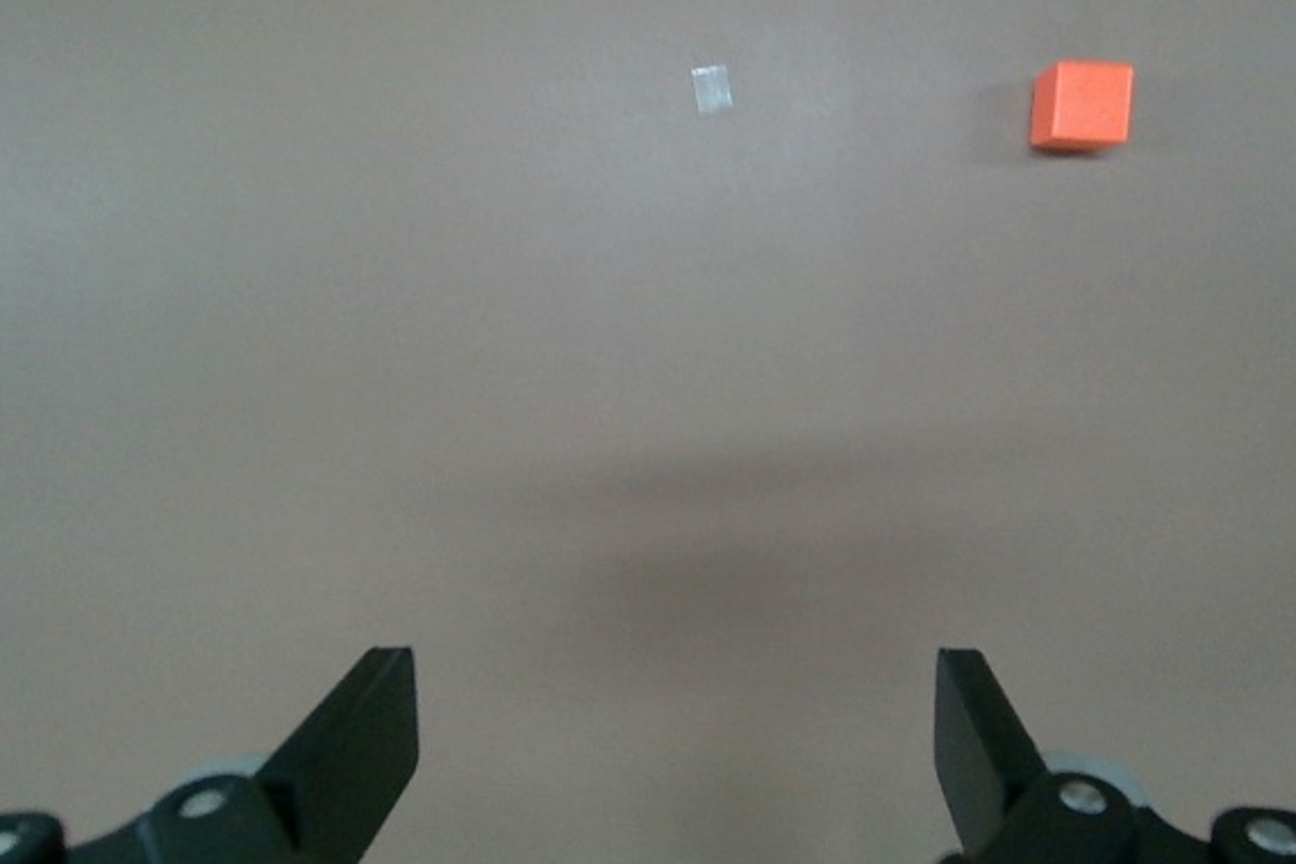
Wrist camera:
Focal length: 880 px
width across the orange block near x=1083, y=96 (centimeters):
6
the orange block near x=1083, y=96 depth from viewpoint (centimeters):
56
